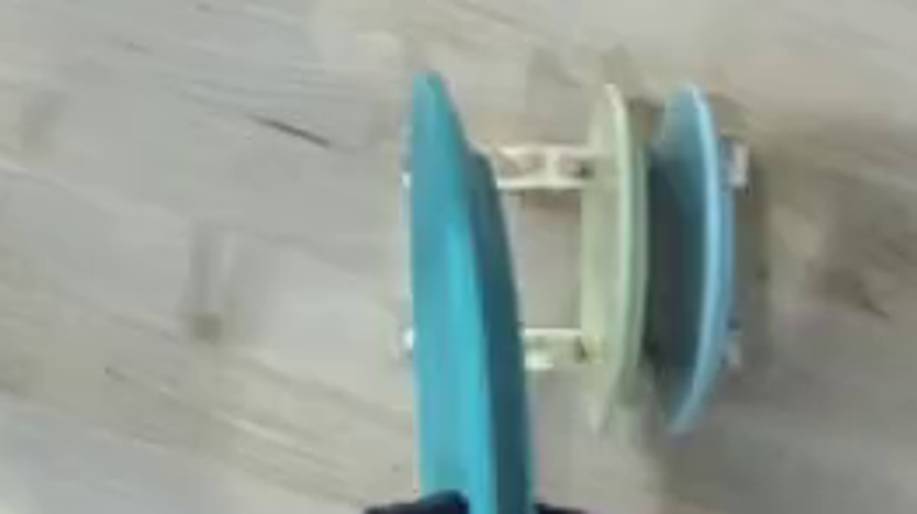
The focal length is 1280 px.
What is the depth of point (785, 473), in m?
0.49
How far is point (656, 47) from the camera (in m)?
0.47
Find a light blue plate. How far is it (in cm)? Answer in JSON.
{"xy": [691, 169], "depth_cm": 38.3}
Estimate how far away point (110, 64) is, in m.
0.50
